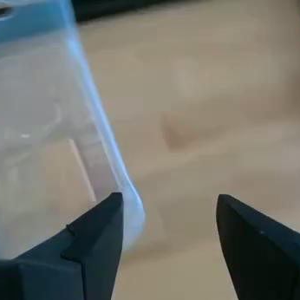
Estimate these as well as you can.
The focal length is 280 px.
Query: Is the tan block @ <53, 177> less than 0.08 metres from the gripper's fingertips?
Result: No.
